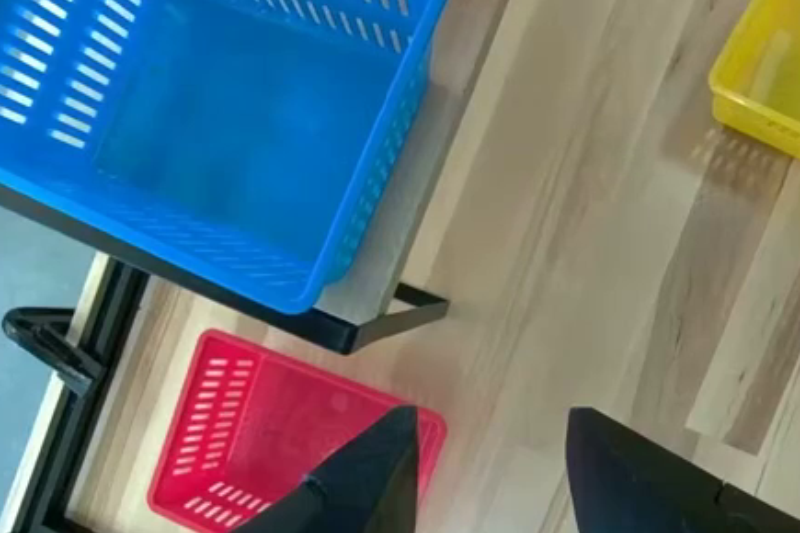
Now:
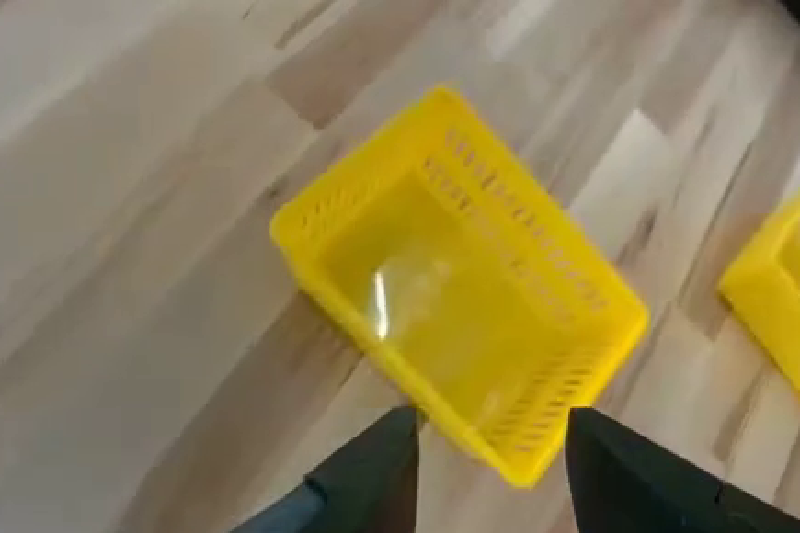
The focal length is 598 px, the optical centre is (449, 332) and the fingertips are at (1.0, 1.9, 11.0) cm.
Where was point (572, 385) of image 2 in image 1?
out of view
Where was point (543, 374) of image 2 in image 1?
out of view
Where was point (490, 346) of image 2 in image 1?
out of view
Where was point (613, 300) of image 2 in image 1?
out of view
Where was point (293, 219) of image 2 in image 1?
[729, 63]
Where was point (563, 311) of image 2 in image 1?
out of view
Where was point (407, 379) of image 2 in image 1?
out of view
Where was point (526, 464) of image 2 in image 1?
out of view
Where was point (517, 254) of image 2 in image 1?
out of view
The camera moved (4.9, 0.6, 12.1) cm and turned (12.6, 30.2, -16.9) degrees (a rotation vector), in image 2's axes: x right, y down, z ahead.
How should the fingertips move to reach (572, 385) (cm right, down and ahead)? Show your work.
Match in image 1: out of view, so can't triangulate
Estimated depth: about 28.9 cm
Right of the camera = (x - centre x) * depth / focal length = (572 - 449) * 28.9 / 598 = 5.9 cm
Down from the camera = (y - centre y) * depth / focal length = (385 - 332) * 28.9 / 598 = 2.6 cm
Offset = (right, down, depth) - fingertips = (5.9, 2.6, 28.9) - (1.0, 1.9, 11.0) = (4.9, 0.7, 17.9) cm
Between the fingers? no
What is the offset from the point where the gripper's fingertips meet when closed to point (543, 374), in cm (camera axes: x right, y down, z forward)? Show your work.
Match in image 1: out of view, so can't triangulate
Estimated depth: about 32.4 cm
Right of the camera = (x - centre x) * depth / focal length = (543 - 449) * 32.4 / 598 = 5.1 cm
Down from the camera = (y - centre y) * depth / focal length = (374 - 332) * 32.4 / 598 = 2.3 cm
Offset = (right, down, depth) - fingertips = (5.1, 2.3, 32.4) - (1.0, 1.9, 11.0) = (4.1, 0.4, 21.4) cm
Between the fingers? no
